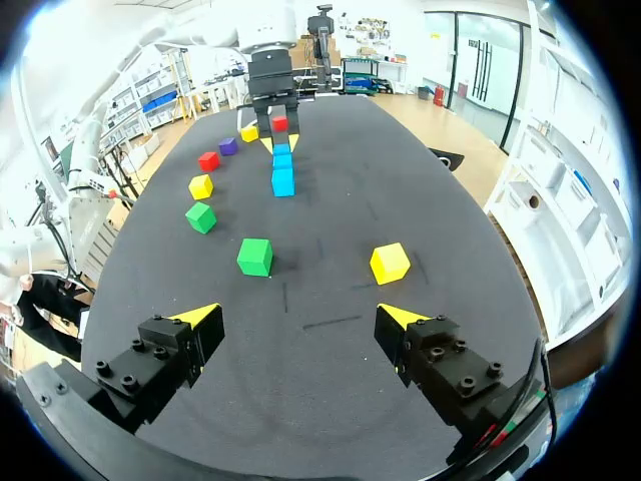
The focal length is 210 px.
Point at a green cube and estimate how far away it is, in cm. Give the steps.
Location: (254, 256)
Endpoints: (254, 238), (254, 275)
Size in the image = 275 − 238 = 37 px
True size ≈ 4.0 cm
Distance = focal length × true size ÷ size in the image = 210 × 4.0 ÷ 37 = 22.7 cm
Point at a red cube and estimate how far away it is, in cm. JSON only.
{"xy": [210, 160], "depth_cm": 37.7}
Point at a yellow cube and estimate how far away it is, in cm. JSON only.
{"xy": [388, 263], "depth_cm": 19.9}
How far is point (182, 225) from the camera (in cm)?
29.7
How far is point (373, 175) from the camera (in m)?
0.34
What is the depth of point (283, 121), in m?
0.47
